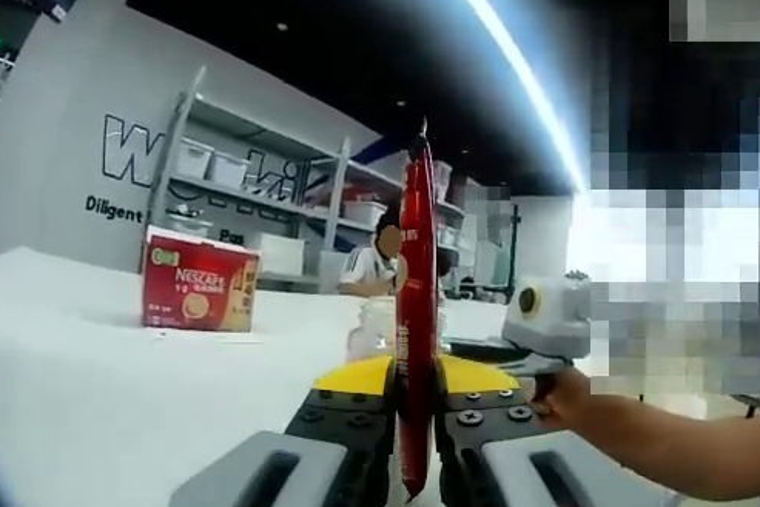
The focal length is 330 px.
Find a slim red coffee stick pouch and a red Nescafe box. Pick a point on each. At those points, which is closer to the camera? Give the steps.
Slim red coffee stick pouch: at (416, 296), depth ≈ 9.7 cm
Red Nescafe box: at (198, 281), depth ≈ 49.6 cm
Comparison: 9.7 < 49.6
Closer to the camera: slim red coffee stick pouch
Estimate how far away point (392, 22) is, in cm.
229.0
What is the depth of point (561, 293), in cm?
24.0
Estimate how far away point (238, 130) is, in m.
2.342
